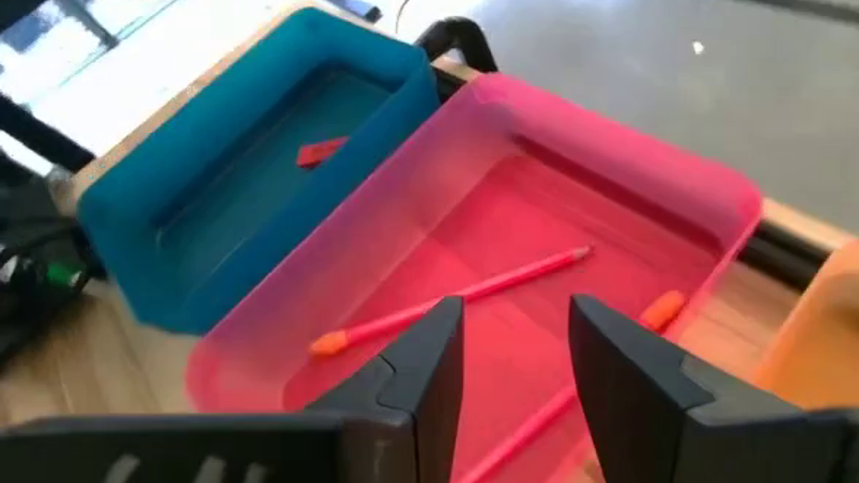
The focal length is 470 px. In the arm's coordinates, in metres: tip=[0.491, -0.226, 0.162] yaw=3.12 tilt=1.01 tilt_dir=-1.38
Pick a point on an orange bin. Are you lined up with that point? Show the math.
Orange bin: at (852, 350)
Going straight down, the gripper lands at: (602, 451)
Gap right in the image ≈ 0.123 m
Gap up in the image ≈ 0.036 m
Image right, in the arm's axes = (cos(yaw), sin(yaw)) = (cos(3.12), sin(3.12)) = (-1.000, 0.022)
Image up, in the arm's axes = (-sin(yaw), cos(yaw)) = (-0.022, -1.000)
Move = gap right × image right + gap up × image up = 0.123 × (-1.000, 0.022) + 0.036 × (-0.022, -1.000) = (-0.124, -0.033) m
New position = tip + move = (0.491, -0.226) + (-0.124, -0.033) = (0.367, -0.259) m
Length of the move = √((-0.124)² + (-0.033)²) = 0.128 m
Lined up (within 0.02 m)? 0.128 ≥ 0.02, so no
